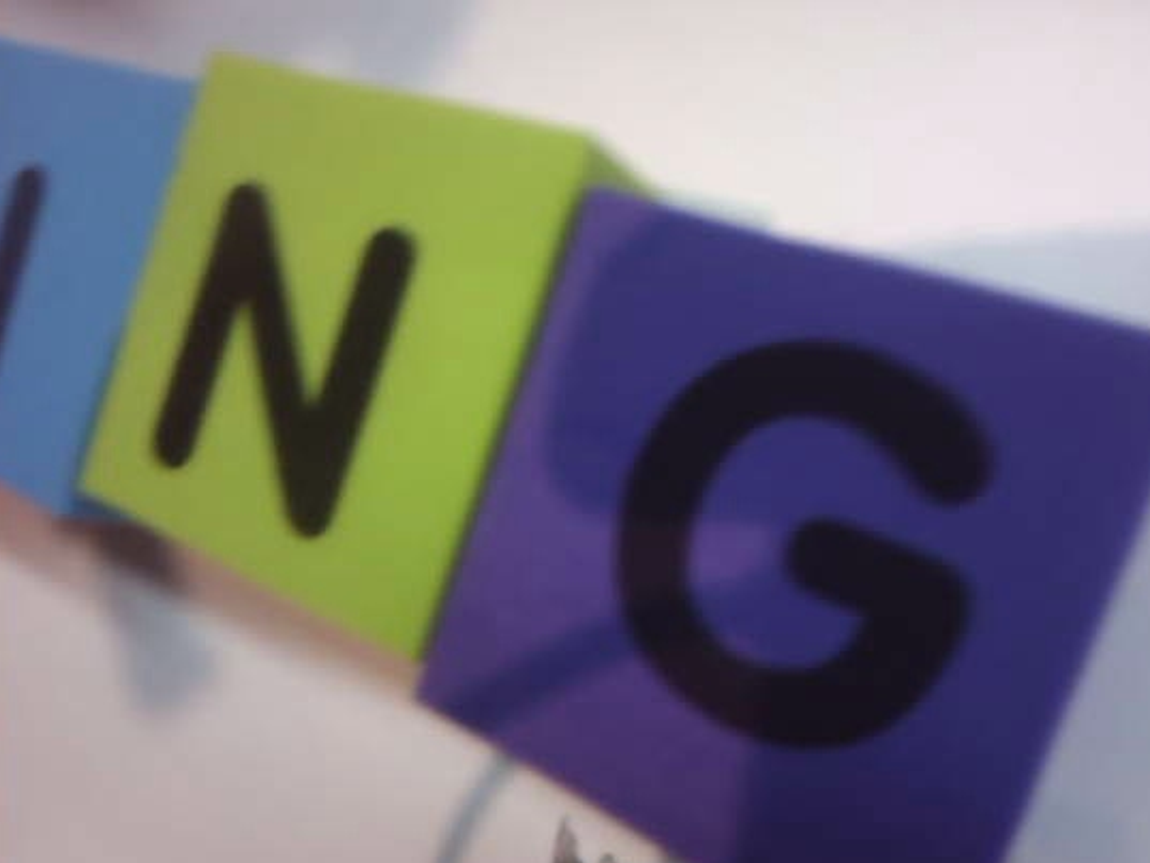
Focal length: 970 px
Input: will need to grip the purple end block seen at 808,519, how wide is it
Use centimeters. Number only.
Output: 5.0
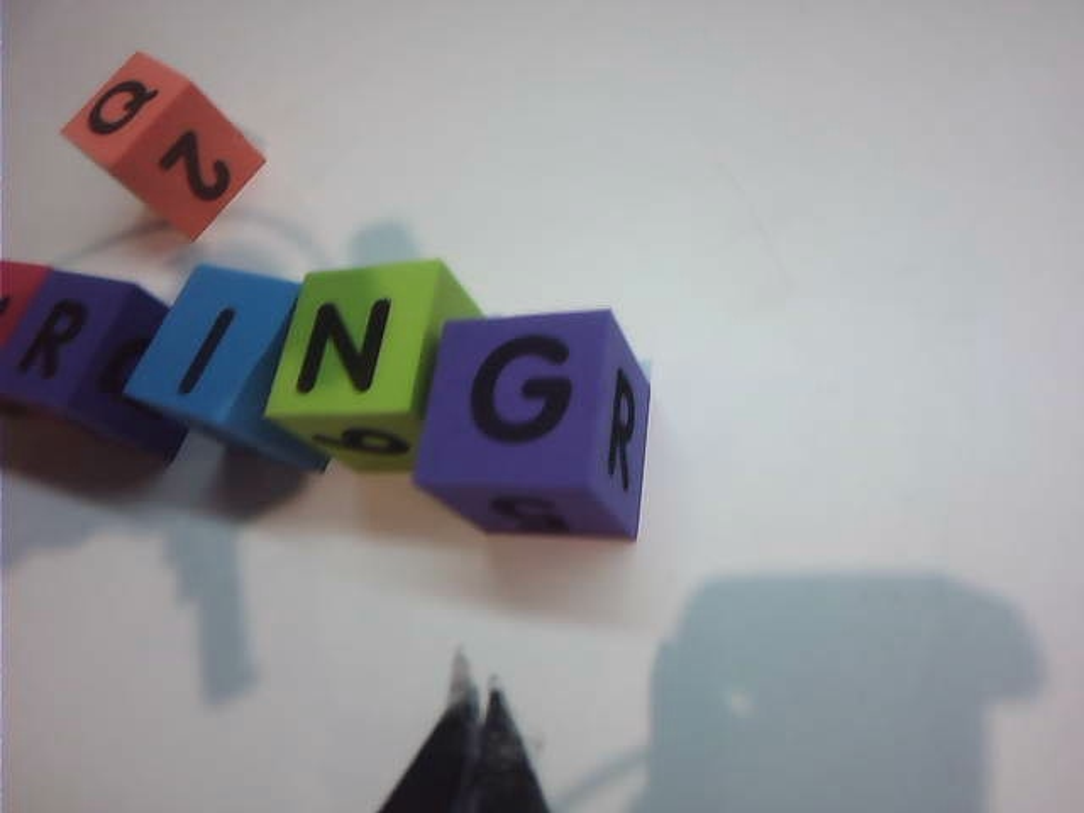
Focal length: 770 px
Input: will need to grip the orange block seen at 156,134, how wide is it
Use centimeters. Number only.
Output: 5.0
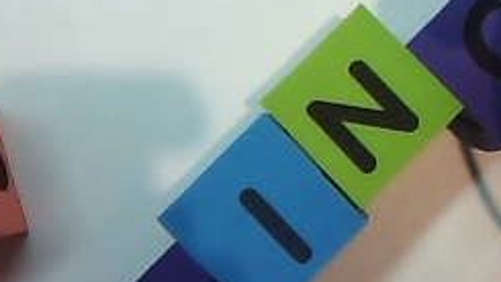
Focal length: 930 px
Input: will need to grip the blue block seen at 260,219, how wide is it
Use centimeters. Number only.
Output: 5.0
